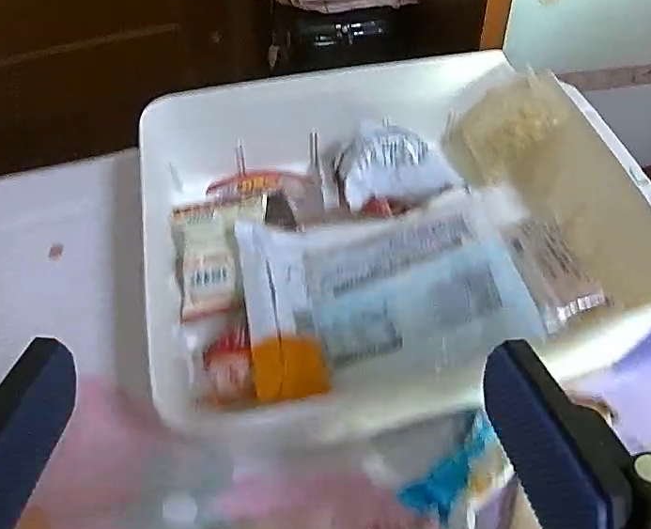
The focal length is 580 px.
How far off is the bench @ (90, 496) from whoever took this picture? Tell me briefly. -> The distance from the camera to the bench @ (90, 496) is 0.313m.
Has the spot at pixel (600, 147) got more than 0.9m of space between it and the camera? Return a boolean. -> False
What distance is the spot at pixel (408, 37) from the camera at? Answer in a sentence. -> The distance from the camera to the spot at pixel (408, 37) is 1.161m.
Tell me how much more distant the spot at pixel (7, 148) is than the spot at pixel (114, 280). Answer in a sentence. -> Behind the spot at pixel (114, 280), at a greater camera distance, sits the spot at pixel (7, 148), by 1.028m.
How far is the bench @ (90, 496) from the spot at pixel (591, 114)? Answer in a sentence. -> The actual distance between the bench @ (90, 496) and the spot at pixel (591, 114) is close to 0.543m.
